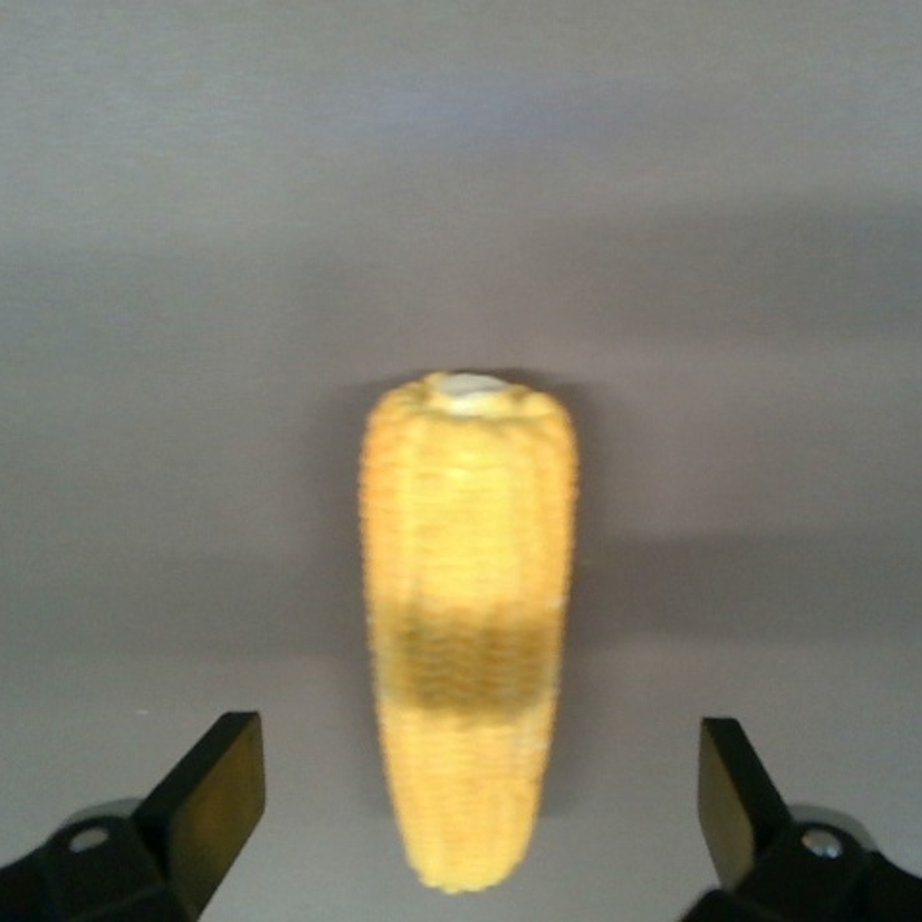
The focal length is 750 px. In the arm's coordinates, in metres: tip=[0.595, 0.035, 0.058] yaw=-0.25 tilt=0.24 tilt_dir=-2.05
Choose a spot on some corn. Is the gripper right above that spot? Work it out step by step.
Corn: at (465, 452)
Where the gripper would land: (495, 684)
Gap right in the picture ≈ -0.005 m
Gap up in the picture ≈ 0.060 m
Picture right, in the arm's axes = (cos(yaw), sin(yaw)) = (cos(-0.25), sin(-0.25)) = (0.969, -0.247)
Picture up, in the arm's axes = (-sin(yaw), cos(yaw)) = (0.247, 0.969)
Move = gap right * picture right + gap up * picture up = -0.005 * (0.969, -0.247) + 0.060 * (0.247, 0.969) = (0.010, 0.059) m
Goal = tip + move = (0.595, 0.035) + (0.010, 0.059) = (0.605, 0.094) m
Length of the move = sqrt(0.010^2 + 0.059^2) = 0.060 m
Lined up (within 0.02 m)? 0.060 >= 0.02, so no
